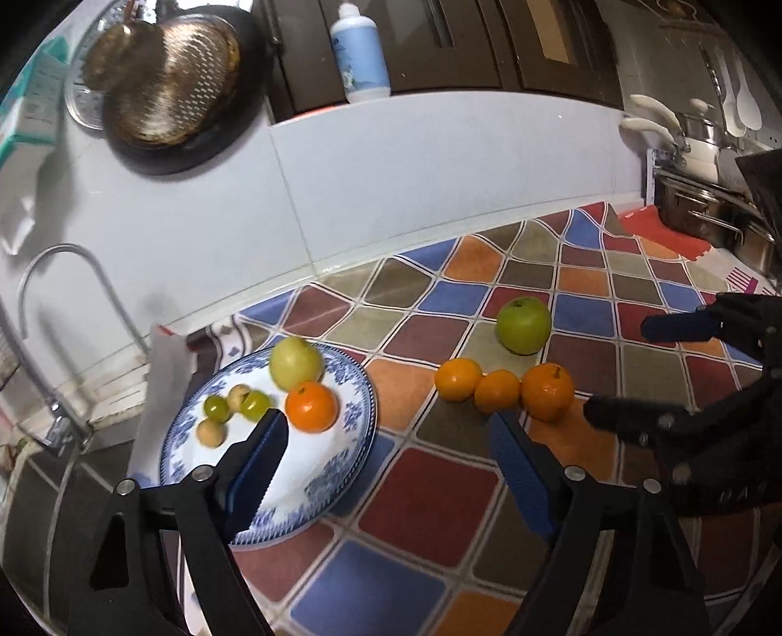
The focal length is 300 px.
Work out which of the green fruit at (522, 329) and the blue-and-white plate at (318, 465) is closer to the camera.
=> the blue-and-white plate
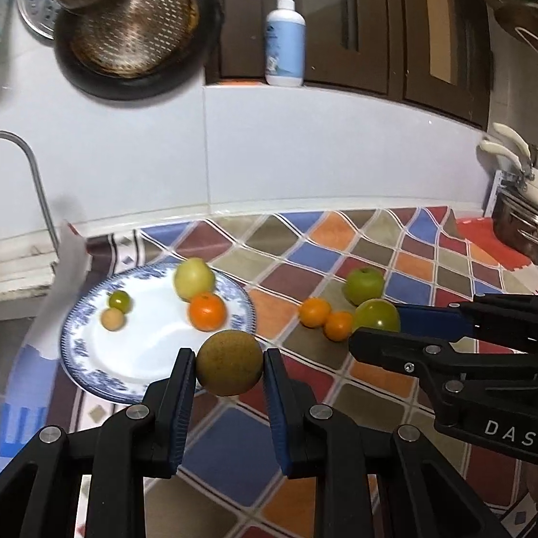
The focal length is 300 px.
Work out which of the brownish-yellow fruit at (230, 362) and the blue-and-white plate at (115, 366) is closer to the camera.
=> the brownish-yellow fruit
